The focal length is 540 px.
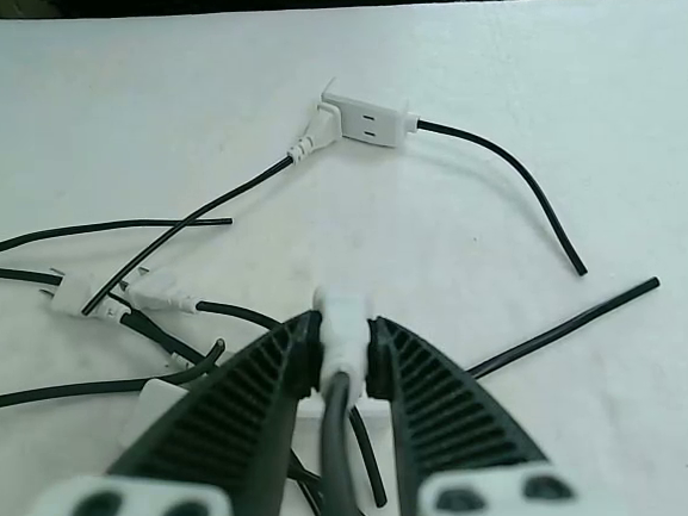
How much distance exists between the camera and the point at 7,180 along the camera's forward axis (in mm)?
317

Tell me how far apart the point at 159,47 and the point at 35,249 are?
169 millimetres

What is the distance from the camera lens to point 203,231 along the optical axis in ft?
0.938

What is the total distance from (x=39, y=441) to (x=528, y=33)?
36.4cm

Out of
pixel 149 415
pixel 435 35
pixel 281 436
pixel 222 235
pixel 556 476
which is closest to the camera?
pixel 556 476

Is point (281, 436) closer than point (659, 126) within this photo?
Yes

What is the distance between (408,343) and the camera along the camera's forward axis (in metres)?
0.121

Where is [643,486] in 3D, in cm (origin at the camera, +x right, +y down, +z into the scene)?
(11.6, 8.9, 20.6)

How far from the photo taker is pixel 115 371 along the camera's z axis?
249mm

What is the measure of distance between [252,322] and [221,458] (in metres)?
0.170

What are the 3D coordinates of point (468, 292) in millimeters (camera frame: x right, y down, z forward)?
(59, 17, 255)

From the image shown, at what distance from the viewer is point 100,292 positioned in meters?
0.252

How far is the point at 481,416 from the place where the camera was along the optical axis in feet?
0.307

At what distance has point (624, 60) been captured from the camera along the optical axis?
338 mm

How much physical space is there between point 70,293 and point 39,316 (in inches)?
1.12

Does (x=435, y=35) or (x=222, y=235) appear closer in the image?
(x=222, y=235)

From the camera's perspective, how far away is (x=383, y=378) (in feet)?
0.392

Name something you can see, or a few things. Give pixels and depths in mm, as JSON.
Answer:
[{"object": "white plug", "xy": [341, 333], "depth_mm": 130}]
